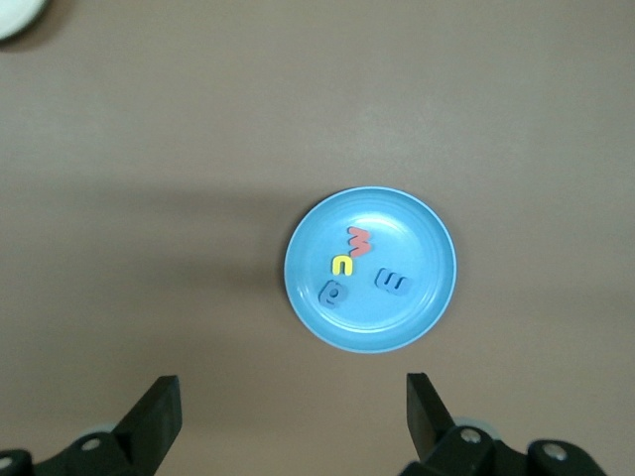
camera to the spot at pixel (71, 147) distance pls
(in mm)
446 mm from the camera.
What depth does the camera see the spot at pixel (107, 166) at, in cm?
It's roughly 44.9 cm from the lens.
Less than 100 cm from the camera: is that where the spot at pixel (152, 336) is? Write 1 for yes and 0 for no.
1
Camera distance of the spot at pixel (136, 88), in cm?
The depth is 43.4 cm.
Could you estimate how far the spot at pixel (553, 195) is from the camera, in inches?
It's roughly 17.5 in from the lens.
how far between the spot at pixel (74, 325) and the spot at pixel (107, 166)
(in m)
About 0.208 m.
